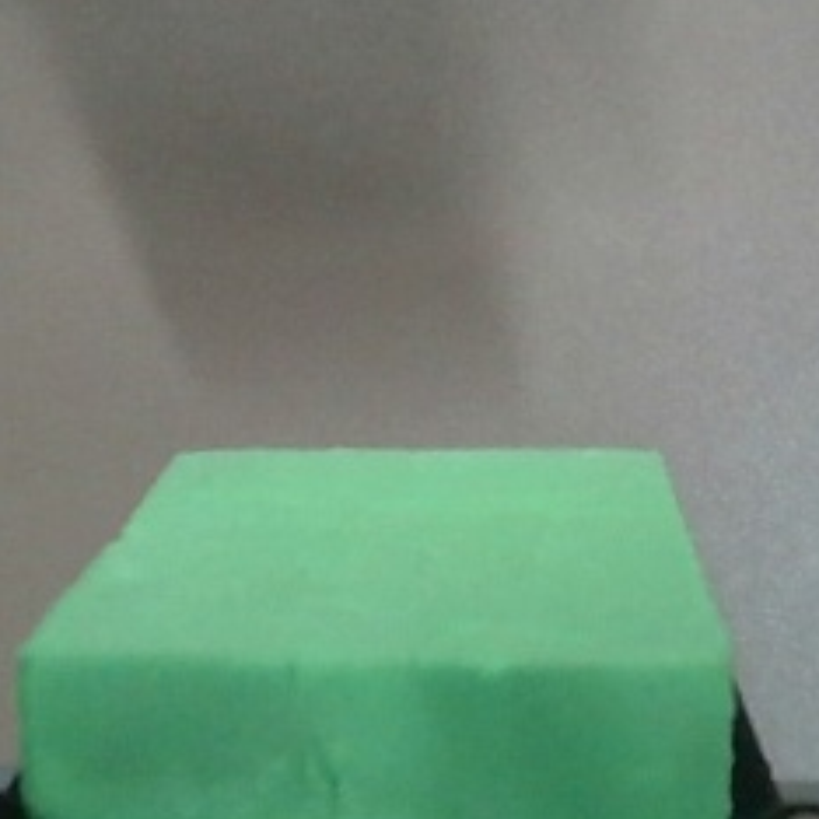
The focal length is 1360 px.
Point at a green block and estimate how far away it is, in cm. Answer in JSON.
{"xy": [372, 726], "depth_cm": 10.7}
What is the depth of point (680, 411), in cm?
25.9
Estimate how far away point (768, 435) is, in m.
0.259
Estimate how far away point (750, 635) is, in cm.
26.7
